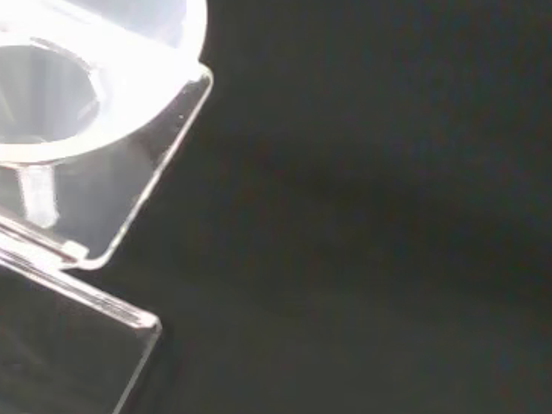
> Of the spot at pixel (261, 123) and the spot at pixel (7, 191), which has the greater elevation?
The spot at pixel (7, 191)
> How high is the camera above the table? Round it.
39 centimeters
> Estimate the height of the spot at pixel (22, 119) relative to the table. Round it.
18 centimeters
